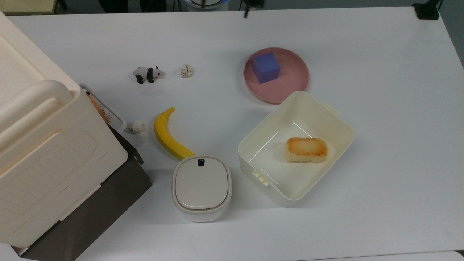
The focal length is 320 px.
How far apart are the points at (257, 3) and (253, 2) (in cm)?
1.0
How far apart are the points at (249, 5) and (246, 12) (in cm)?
2.6
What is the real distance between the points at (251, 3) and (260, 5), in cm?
1.9
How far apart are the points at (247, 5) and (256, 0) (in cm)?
2.0
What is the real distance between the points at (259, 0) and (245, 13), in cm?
5.4
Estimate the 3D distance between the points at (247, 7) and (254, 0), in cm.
2.0
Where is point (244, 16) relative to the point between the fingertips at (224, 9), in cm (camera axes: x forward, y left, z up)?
-0.5, -4.3, -1.8
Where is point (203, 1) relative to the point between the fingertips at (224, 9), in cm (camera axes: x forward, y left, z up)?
-2.1, 4.2, 0.8
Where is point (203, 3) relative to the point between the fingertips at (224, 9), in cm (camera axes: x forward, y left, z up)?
-2.1, 4.4, 0.4
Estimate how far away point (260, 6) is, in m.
0.642
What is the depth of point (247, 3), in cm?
64.3
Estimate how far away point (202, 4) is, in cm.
66.9
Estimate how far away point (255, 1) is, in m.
0.644
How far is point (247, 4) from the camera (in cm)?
64.3
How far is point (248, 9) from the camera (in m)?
0.661
